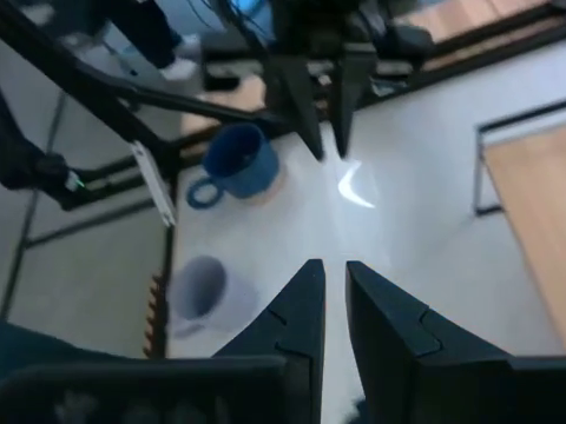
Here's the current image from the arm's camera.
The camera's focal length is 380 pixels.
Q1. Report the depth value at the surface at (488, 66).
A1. Maybe 58.4 cm.

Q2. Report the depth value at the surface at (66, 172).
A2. Maybe 78.0 cm.

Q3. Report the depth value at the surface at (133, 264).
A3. Maybe 173.6 cm.

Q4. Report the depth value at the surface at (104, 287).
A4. Maybe 174.5 cm.

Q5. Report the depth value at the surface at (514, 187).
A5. Maybe 34.0 cm.

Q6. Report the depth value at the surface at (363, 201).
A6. Maybe 56.8 cm.

